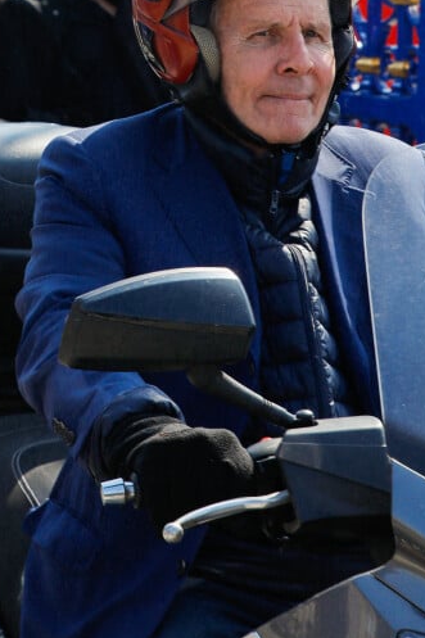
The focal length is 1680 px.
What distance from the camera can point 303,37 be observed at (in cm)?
214

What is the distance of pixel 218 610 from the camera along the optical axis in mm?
1913

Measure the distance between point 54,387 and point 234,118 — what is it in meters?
0.45

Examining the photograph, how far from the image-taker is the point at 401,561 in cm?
142

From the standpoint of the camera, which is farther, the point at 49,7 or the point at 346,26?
the point at 49,7

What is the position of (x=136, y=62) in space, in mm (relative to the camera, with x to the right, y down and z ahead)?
(-219, -743, 4839)

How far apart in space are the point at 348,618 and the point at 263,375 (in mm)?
606

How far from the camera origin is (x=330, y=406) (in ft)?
6.53

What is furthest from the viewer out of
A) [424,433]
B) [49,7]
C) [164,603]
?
[49,7]

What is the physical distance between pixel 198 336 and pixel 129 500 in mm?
201

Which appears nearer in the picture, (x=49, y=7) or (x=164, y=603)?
(x=164, y=603)

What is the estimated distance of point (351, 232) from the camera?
7.06ft

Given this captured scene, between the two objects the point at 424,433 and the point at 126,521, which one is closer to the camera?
the point at 424,433

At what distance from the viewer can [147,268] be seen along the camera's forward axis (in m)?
2.06

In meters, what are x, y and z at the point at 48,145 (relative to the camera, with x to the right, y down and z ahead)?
(-0.22, -0.23, 2.19)

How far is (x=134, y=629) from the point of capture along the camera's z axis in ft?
6.20

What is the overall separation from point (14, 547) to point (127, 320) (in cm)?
95

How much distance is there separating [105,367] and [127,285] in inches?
3.0

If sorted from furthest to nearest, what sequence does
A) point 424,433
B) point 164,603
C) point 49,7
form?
point 49,7, point 164,603, point 424,433

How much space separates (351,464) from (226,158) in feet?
2.57

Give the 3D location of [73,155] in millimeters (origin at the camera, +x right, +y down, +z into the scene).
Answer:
(-178, -209, 2147)

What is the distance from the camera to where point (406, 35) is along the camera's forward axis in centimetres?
440

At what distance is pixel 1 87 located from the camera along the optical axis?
462cm
